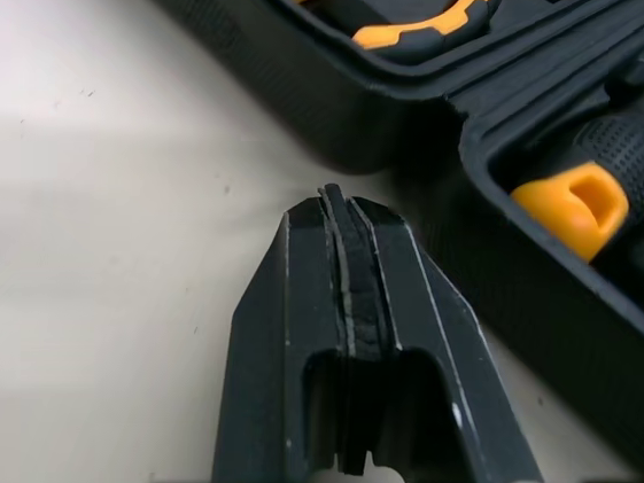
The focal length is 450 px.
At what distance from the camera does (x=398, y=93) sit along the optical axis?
0.09 meters

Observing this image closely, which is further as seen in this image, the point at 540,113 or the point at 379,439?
the point at 540,113

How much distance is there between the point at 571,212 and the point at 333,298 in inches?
2.09

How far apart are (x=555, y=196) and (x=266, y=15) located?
2.80 inches

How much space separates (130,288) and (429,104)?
0.07 meters

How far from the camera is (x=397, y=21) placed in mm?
111

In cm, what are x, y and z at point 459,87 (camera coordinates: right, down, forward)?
(2.8, -3.1, 9.1)

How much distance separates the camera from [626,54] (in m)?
0.12

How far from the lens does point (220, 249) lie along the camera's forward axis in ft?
0.31

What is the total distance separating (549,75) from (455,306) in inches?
2.75

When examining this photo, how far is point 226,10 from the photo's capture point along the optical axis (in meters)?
0.11

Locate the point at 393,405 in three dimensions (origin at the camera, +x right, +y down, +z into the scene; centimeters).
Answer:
(0.9, 2.1, 5.9)

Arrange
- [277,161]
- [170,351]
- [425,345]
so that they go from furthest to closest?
[277,161] > [170,351] > [425,345]

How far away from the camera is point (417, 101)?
88mm

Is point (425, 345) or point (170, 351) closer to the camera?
point (425, 345)

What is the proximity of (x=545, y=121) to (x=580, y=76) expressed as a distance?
0.02 metres

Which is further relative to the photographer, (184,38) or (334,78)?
(184,38)

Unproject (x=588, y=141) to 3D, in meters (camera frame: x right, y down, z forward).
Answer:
(0.057, -0.021, 0.096)

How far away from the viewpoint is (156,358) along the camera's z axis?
0.268 ft

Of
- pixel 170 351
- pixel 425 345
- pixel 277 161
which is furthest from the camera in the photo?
pixel 277 161

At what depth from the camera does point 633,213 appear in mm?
88

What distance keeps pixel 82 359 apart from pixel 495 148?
0.09m

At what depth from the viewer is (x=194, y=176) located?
0.10 m
